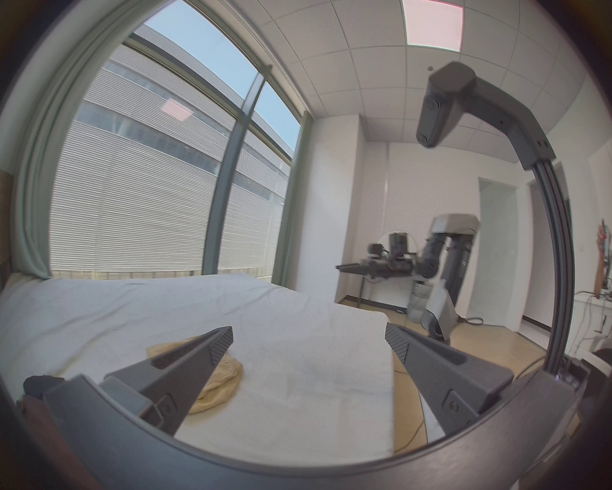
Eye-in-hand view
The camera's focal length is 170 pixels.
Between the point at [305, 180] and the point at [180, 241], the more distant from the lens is the point at [305, 180].
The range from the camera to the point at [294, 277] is 2.27m.
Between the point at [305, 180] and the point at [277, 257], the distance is 1.17m.
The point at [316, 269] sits 2.18m from the camera.
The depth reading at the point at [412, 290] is 2.20m.
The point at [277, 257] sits 2.14m from the camera.
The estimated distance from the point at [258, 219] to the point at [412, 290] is 2.44m.
